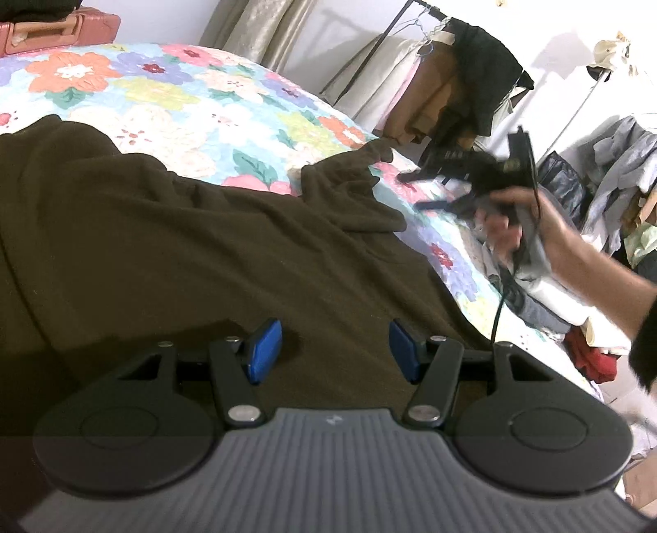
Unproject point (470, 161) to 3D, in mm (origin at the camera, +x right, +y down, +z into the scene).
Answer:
(162, -108, 323)

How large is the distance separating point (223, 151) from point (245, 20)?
96.4 cm

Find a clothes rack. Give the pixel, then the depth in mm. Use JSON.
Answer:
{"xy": [451, 82], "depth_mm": 902}

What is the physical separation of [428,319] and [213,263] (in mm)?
188

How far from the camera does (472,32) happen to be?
79.1 centimetres

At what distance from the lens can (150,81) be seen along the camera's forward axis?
0.346m

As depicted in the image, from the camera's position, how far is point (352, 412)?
0.061 metres

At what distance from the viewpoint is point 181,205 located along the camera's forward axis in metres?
0.200

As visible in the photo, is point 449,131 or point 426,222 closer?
point 426,222

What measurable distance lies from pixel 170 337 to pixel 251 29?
118.1cm

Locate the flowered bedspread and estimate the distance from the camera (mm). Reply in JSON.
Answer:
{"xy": [197, 94], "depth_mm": 390}

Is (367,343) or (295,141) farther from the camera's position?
(295,141)

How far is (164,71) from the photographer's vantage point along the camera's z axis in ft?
1.301

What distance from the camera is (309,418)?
59mm

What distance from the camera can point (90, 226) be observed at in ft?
0.461

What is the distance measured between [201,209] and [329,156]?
318 mm

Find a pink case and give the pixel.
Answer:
(57,32)

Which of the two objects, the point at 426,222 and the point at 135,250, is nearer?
the point at 135,250

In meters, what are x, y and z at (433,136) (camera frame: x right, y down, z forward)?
(0.363, -0.426, 1.014)

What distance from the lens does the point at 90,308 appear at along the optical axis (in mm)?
116

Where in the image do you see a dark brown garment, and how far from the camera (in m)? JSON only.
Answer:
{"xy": [184, 245], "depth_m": 0.179}
